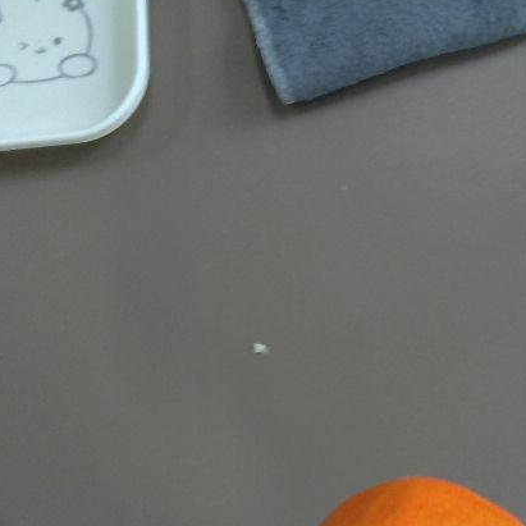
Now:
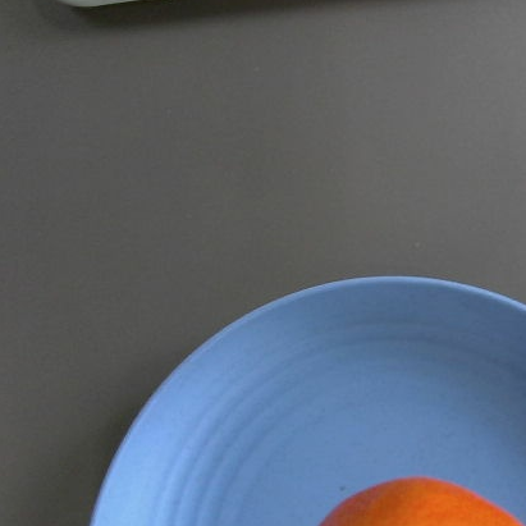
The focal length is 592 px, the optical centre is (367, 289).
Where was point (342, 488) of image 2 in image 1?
out of view
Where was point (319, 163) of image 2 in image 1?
out of view
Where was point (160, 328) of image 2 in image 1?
out of view
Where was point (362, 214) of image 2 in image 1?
out of view
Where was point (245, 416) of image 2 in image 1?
out of view
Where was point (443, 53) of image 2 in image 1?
out of view
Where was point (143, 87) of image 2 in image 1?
out of view
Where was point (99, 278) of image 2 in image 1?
out of view
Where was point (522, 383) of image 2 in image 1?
out of view
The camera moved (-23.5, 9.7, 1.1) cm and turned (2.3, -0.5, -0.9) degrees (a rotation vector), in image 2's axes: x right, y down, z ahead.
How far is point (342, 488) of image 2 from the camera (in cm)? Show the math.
Match in image 1: out of view, so can't triangulate
Depth by eye ~ 23.8 cm
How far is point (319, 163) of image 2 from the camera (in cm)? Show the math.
Match in image 1: out of view, so can't triangulate
Depth by eye ~ 26.8 cm
